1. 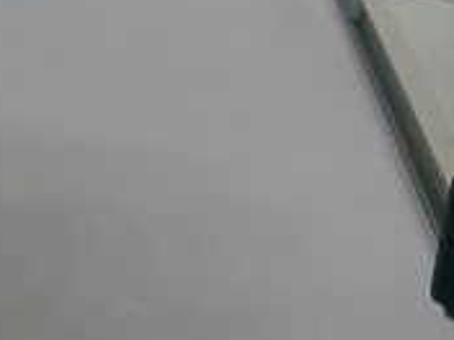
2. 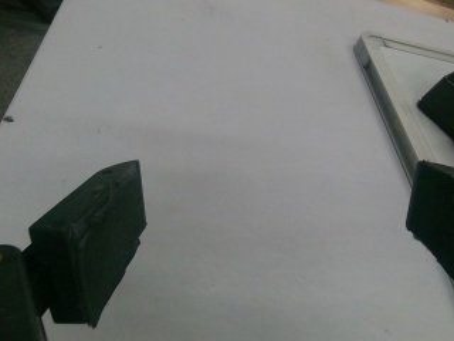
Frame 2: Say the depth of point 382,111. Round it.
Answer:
23 centimeters from the camera.
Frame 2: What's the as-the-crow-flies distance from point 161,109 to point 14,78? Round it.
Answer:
About 108 centimeters, straight-line.
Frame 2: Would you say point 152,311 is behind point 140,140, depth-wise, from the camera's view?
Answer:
Nope
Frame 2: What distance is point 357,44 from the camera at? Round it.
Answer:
The camera is 27 centimeters from point 357,44.
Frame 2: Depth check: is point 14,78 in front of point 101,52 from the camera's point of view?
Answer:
Nope
